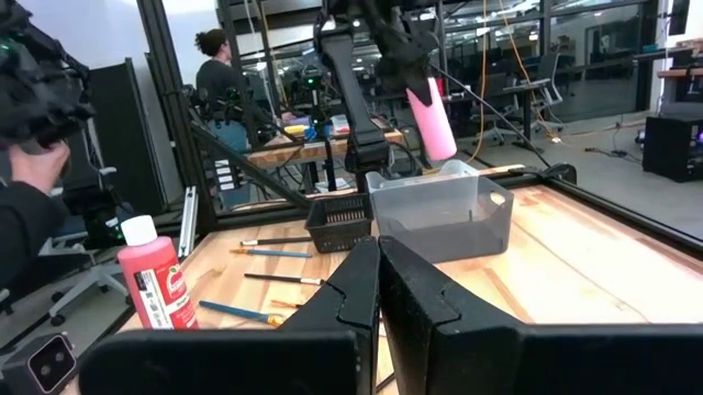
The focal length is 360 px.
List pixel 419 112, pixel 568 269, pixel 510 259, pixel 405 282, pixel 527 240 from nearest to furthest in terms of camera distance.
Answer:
pixel 405 282 < pixel 568 269 < pixel 510 259 < pixel 527 240 < pixel 419 112

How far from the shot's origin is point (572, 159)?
12.219ft

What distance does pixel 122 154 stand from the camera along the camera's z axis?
347.6cm

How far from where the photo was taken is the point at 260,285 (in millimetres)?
525

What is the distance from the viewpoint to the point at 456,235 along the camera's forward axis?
0.496 meters

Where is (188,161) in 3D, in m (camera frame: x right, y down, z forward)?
(-0.334, -0.074, 0.733)

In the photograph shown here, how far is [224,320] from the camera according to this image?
45.0cm

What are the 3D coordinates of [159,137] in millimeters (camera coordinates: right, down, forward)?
(-1911, -600, 3561)

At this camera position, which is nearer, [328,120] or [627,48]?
[328,120]

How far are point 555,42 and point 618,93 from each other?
1.114 m

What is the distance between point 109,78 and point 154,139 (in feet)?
2.224

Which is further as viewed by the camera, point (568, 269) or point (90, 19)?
point (90, 19)

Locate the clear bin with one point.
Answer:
(439,214)

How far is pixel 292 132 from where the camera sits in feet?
6.736

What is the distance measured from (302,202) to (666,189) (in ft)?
10.069

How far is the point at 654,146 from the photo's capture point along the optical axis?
9.695 feet

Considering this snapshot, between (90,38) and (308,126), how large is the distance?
2.877 meters

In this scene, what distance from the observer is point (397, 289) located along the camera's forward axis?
0.085m
